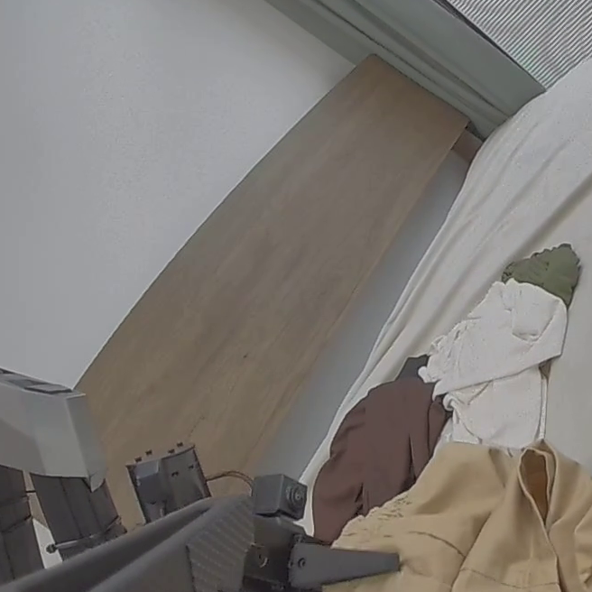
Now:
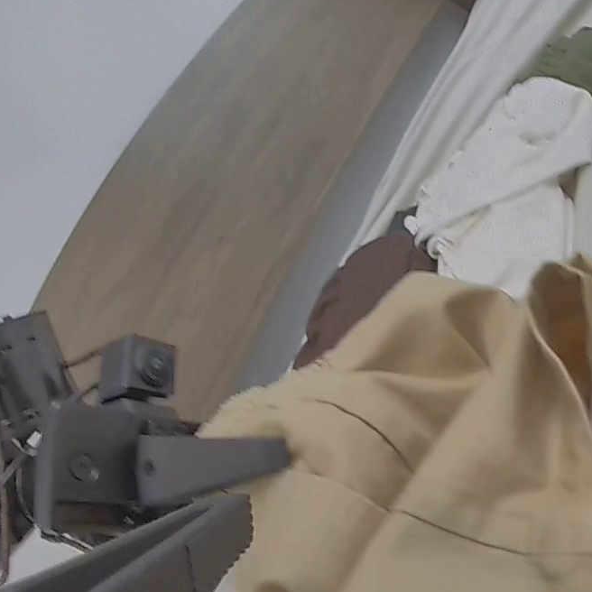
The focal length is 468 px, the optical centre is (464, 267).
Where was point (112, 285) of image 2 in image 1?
[146, 387]
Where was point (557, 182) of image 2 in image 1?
[537, 368]
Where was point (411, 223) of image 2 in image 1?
[424, 373]
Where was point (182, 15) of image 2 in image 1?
[222, 149]
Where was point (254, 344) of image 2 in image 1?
[268, 451]
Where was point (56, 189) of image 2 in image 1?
[99, 292]
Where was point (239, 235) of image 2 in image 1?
[262, 355]
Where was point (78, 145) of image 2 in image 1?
[123, 256]
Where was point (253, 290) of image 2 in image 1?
[270, 404]
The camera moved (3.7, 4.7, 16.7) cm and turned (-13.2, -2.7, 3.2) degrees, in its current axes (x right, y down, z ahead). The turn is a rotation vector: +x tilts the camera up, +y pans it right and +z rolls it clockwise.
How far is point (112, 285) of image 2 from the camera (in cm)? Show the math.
Match in image 1: (146, 387)
Lens distortion: too large to triangulate
Estimated depth: about 70.8 cm
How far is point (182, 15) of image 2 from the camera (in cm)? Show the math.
Match in image 1: (222, 149)
Lens distortion: too large to triangulate
Estimated depth: about 88.7 cm
